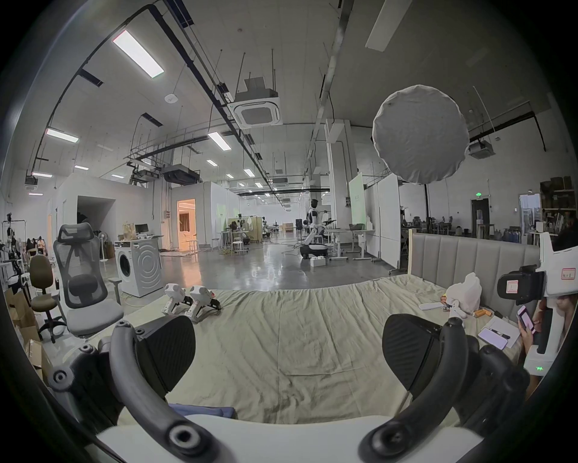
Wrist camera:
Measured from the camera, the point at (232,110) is 2.71 m away.
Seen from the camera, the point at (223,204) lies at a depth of 7.40 m.
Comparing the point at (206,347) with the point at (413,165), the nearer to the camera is the point at (206,347).
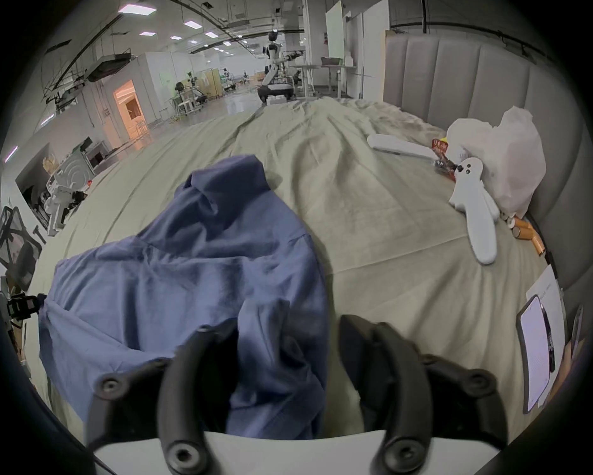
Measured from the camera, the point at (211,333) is 0.07 m away.
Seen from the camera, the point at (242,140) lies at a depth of 0.36 m.
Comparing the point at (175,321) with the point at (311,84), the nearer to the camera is the point at (175,321).
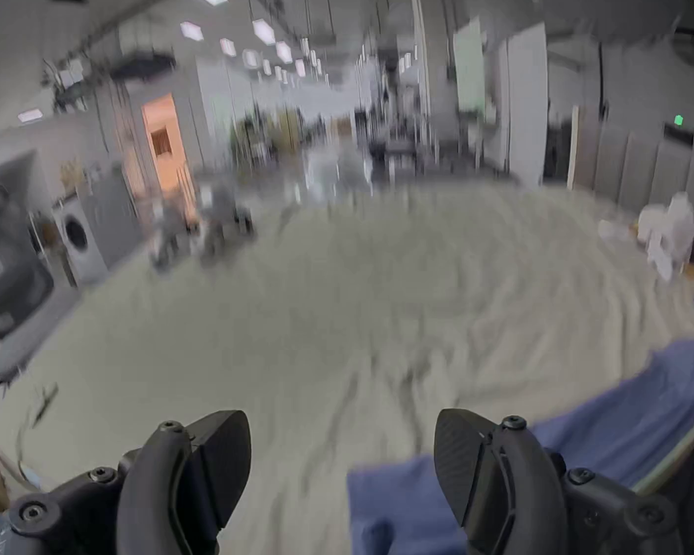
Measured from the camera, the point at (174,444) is 0.06 m away.
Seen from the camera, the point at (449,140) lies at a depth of 4.67 m.
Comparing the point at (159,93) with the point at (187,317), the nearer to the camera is the point at (187,317).
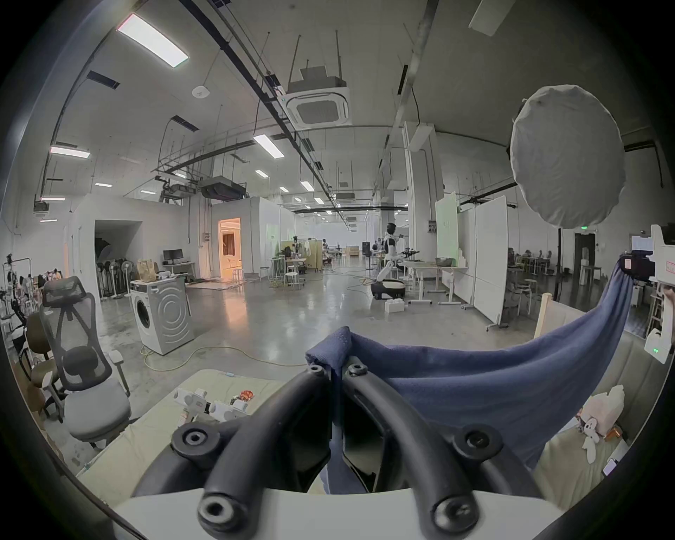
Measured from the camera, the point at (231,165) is 5.81 m away.
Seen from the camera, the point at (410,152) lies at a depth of 5.13 m.
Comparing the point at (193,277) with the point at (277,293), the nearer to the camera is the point at (277,293).
